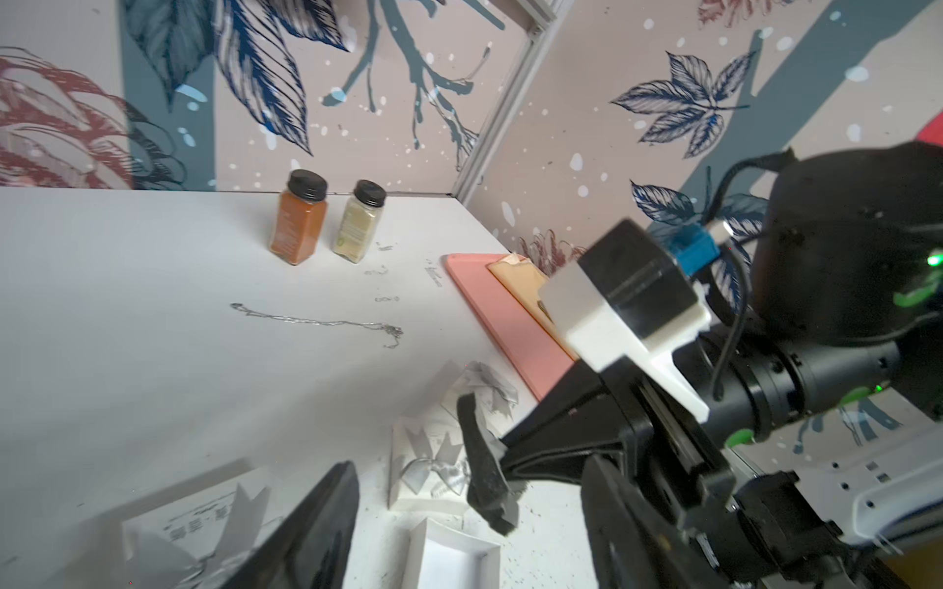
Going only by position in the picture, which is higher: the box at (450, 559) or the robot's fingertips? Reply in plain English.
The robot's fingertips are higher in the picture.
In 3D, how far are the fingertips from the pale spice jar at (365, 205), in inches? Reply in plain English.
The gap from the gripper tips to the pale spice jar at (365, 205) is around 16.0 inches.
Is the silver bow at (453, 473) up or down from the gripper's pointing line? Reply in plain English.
For pointing at the silver bow at (453, 473), the required vertical shift in the gripper frame is down.
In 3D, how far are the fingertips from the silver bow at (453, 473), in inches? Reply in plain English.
The gap from the gripper tips to the silver bow at (453, 473) is around 9.8 inches.
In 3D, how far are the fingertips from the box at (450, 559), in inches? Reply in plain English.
The gap from the gripper tips to the box at (450, 559) is around 10.2 inches.
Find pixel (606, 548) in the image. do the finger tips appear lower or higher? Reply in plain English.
In the image, the finger tips appear higher than pixel (606, 548).
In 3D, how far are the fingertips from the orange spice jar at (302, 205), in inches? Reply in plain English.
The gap from the gripper tips to the orange spice jar at (302, 205) is around 14.8 inches.
